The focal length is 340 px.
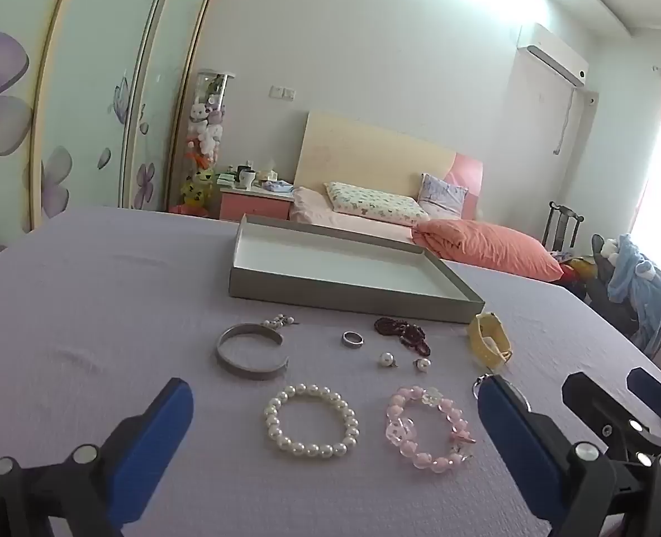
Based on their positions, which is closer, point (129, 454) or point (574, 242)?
point (129, 454)

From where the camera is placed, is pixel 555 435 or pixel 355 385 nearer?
pixel 555 435

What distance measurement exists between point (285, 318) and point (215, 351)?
3.58 inches

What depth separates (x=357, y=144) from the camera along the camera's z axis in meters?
2.346

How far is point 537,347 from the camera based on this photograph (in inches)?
16.73

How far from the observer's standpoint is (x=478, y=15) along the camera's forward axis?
2.088 m

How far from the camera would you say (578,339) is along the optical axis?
0.485 m

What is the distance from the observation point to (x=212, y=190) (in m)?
2.111

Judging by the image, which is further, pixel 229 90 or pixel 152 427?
pixel 229 90

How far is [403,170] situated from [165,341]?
2.453 m

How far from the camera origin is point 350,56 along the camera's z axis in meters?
2.125

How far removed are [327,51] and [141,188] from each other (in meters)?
1.548

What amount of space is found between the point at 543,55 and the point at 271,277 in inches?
129.73

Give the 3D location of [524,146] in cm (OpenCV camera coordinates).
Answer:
(177.7, -115.1, 265.6)

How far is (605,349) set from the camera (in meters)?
0.475

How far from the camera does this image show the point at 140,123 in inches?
53.93

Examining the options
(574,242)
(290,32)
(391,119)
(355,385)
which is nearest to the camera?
(355,385)

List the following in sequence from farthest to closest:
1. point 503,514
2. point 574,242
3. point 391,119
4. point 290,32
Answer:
point 574,242 → point 391,119 → point 290,32 → point 503,514

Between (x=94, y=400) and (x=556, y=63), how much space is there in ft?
11.810

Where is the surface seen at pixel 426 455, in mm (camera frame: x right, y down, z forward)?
(68, 132, 211)

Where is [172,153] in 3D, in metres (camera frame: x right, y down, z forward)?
(-1.077, -0.793, 2.086)

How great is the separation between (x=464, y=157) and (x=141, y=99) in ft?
7.663

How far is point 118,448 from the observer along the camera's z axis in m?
0.063
